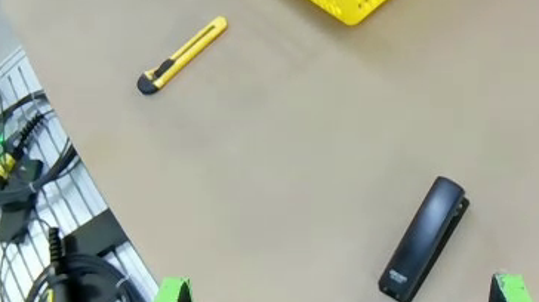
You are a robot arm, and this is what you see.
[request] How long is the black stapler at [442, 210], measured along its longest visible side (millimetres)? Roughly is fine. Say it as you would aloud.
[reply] one hundred seventeen millimetres
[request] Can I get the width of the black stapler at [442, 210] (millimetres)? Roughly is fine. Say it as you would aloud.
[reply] thirty-six millimetres
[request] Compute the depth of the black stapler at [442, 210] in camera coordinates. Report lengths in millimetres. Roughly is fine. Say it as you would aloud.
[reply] four hundred sixty-two millimetres
